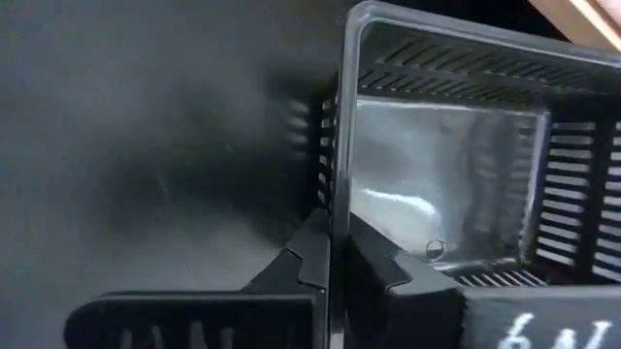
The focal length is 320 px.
### i need the depth for the black basket at (446, 174)
A) 251 mm B) 173 mm
B

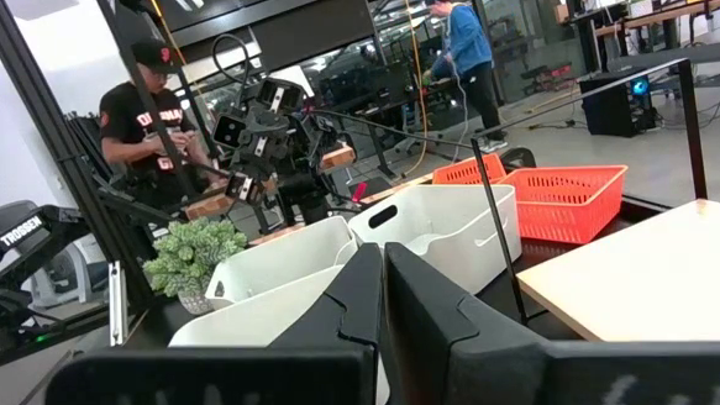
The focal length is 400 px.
### i need the depth for the table at (650, 273)
A) 317 mm B) 201 mm
A

